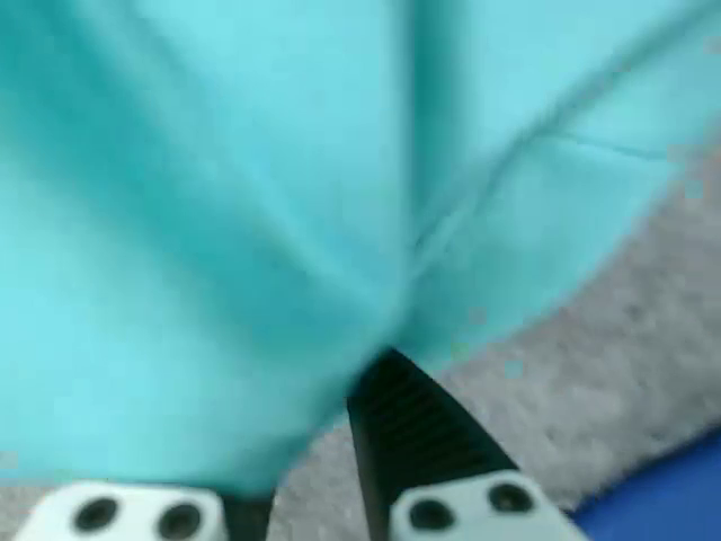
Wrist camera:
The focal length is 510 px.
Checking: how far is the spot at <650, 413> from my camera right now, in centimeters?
17.0 centimeters
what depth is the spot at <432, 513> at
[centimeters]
7.7 centimeters
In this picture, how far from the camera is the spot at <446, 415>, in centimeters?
9.8 centimeters
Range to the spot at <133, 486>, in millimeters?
78 millimeters
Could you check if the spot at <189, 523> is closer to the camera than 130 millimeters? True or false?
true
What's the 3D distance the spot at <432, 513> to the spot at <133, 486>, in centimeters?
4.5 centimeters
